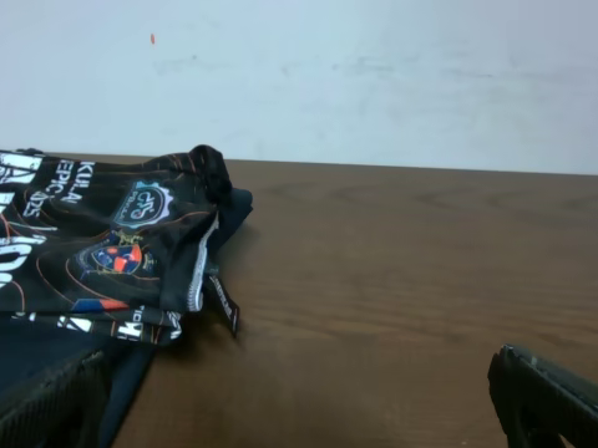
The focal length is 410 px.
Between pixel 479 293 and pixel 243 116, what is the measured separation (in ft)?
1.301

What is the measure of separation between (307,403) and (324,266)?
0.153 meters

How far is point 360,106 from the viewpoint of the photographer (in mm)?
575

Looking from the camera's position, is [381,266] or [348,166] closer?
[381,266]

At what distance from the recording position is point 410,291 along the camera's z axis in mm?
374

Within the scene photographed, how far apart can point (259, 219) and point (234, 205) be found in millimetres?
119

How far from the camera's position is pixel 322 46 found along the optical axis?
21.16 inches

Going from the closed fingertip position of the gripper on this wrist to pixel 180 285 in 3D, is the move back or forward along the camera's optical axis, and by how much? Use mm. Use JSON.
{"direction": "forward", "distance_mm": 139}

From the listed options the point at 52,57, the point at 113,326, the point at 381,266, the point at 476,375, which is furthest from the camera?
the point at 52,57

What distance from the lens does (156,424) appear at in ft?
0.838

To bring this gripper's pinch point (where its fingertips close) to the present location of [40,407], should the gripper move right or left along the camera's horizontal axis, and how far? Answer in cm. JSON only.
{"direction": "left", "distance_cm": 4.6}

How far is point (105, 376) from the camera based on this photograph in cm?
9.5

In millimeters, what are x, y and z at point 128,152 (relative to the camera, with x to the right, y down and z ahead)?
(-264, -111, 629)

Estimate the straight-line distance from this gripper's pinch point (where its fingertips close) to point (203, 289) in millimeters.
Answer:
171

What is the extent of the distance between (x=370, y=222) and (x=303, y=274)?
0.423 ft

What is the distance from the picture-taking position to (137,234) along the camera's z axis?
0.870ft

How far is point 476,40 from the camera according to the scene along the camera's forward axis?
526 mm

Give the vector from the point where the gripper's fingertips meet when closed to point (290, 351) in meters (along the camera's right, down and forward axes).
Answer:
(-0.006, 0.064, 0.215)

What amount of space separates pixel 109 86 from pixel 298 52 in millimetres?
276

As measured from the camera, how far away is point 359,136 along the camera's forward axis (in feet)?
1.963

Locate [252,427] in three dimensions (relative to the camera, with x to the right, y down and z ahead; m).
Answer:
(-0.030, 0.129, 0.256)

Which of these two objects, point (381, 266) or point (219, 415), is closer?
point (219, 415)

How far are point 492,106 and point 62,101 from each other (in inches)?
24.50

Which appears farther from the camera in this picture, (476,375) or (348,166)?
(348,166)

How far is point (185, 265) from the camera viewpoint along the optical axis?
24.9cm

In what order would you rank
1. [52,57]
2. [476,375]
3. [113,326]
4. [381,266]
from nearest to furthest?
[113,326], [476,375], [381,266], [52,57]

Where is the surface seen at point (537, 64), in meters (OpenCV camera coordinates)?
(0.321, -0.216, 0.538)
